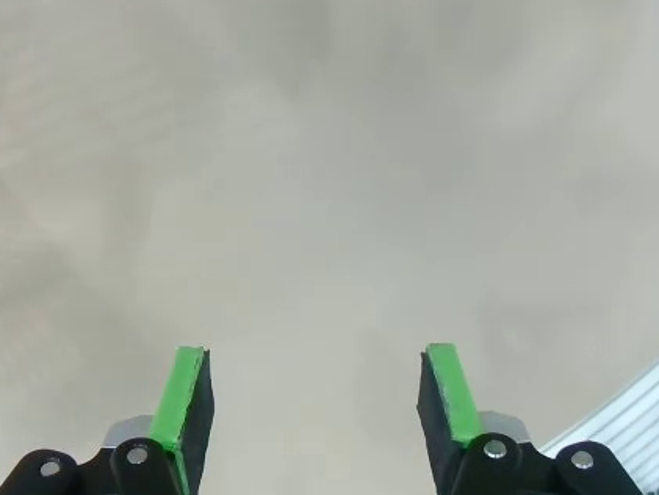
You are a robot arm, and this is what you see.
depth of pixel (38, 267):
11 inches
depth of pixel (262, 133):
11 inches
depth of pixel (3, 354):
12 inches
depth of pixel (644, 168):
12 inches
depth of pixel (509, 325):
13 inches
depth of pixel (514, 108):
11 inches
